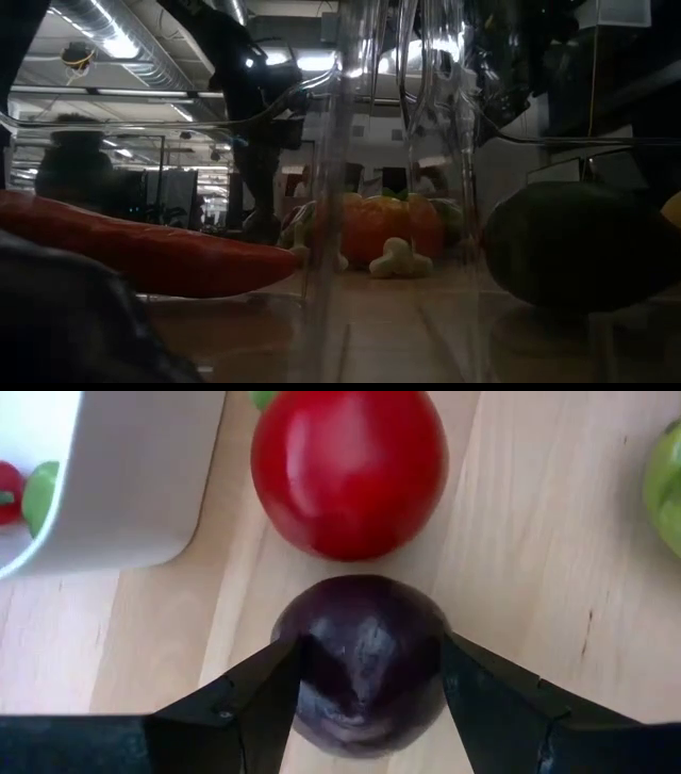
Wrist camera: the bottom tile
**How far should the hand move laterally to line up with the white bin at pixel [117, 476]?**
It comes to 2.8 inches left.

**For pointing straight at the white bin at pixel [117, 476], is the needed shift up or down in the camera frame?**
In the picture, up.

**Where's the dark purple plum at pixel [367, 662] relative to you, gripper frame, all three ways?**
Approximately 0.1 inches left, 0.1 inches down and 0.3 inches back.

